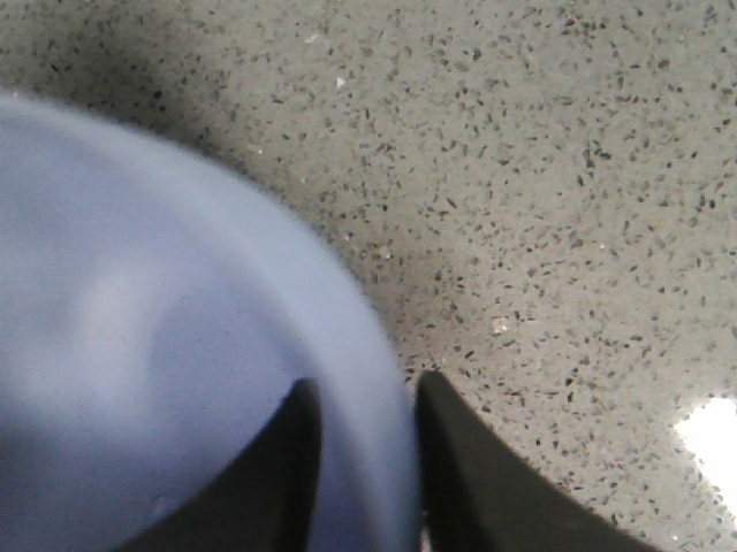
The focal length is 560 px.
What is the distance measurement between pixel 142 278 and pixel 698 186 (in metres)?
0.156

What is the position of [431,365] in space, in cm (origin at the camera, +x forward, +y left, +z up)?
(17.3, -1.8, -3.1)

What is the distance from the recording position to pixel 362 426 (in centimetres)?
10.4

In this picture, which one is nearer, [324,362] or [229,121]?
[324,362]

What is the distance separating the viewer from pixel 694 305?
164 millimetres

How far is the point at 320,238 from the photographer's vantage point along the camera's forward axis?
178 mm

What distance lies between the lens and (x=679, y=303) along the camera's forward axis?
0.164 meters

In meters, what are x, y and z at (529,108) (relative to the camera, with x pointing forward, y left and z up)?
(0.172, -0.047, 0.047)

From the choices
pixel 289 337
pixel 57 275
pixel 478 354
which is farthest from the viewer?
pixel 478 354

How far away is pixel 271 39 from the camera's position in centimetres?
18.1

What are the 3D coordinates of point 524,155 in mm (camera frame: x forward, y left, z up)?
(171, -46, 33)

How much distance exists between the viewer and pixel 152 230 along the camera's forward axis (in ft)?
0.434

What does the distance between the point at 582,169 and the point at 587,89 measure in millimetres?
24

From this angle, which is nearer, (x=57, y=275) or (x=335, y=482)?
(x=335, y=482)

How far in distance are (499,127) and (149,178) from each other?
0.108 meters

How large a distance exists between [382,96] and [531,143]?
4.8 cm

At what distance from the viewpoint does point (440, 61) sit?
0.576 ft

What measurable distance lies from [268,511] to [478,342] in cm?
11.1

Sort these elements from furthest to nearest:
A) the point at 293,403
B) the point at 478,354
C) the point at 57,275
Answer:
the point at 478,354 > the point at 57,275 > the point at 293,403

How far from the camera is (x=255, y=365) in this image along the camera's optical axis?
138mm

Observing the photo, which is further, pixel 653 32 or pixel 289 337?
pixel 653 32

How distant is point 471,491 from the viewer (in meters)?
0.074

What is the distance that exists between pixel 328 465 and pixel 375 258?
75 millimetres
